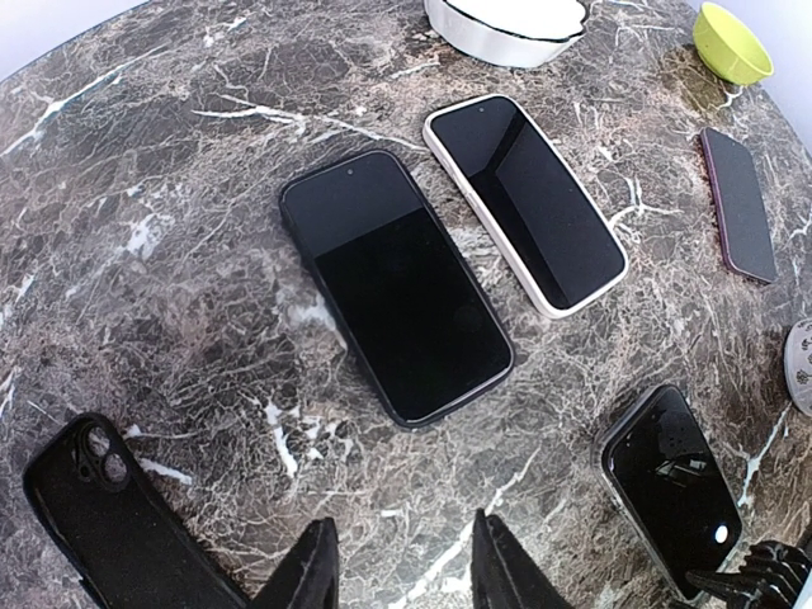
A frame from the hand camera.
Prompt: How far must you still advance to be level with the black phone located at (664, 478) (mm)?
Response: Something like 90 millimeters.

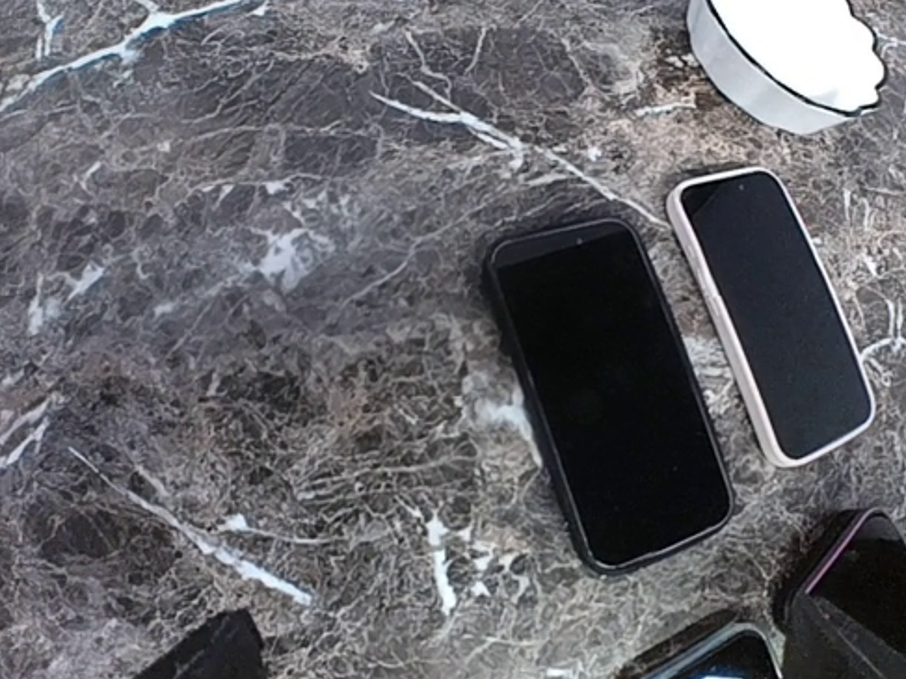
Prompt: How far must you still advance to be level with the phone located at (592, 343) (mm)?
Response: Something like 179 millimeters.

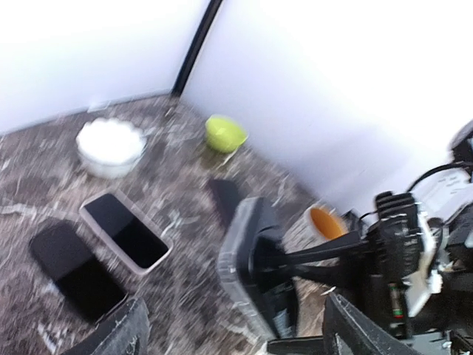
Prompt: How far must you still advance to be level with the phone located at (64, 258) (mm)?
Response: Something like 147 millimeters.

